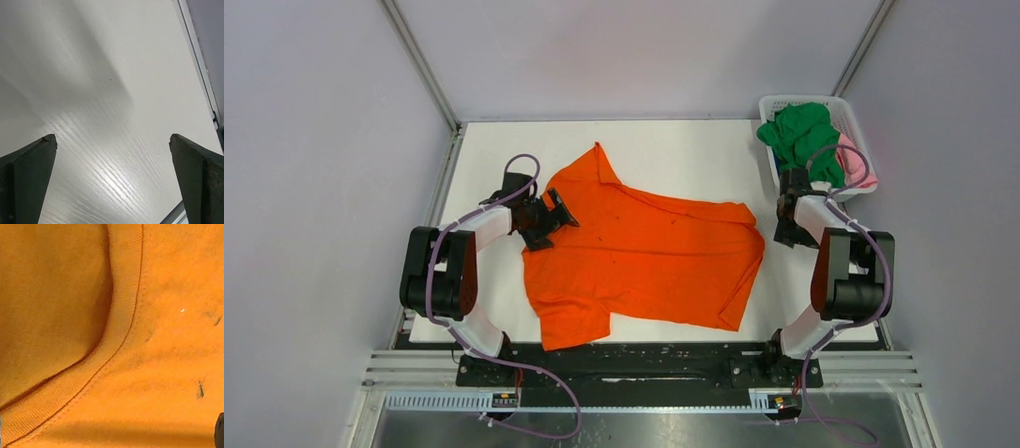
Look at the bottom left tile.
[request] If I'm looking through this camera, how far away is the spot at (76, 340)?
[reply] 5.9 in
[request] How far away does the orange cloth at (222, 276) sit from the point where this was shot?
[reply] 7.2 in
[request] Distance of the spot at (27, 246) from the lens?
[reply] 5.0 in
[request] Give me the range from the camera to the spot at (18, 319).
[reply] 5.3 in
